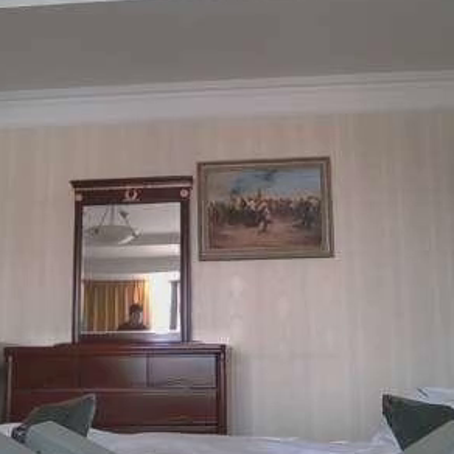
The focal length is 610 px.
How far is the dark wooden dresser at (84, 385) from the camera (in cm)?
305.8
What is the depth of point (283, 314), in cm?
343.4
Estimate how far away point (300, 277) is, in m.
3.456
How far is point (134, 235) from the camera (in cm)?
353.5
